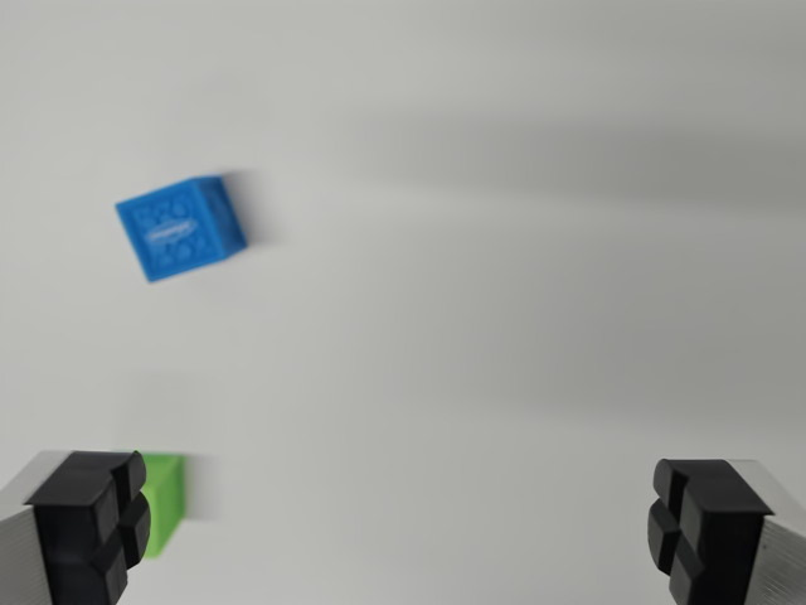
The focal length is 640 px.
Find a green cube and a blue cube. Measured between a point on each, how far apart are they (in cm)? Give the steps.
Green cube: at (164, 490), depth: about 46.1 cm
Blue cube: at (183, 227), depth: about 40.3 cm
Difference across the image: about 18.5 cm
Depth difference = 46.1 - 40.3 = 5.8 cm
Total distance = sqrt(difference across the image^2 + depth difference^2) = sqrt(18.5^2 + 5.8^2) = 19.4 cm
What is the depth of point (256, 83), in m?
0.43
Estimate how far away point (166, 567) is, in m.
0.51
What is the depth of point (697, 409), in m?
0.47
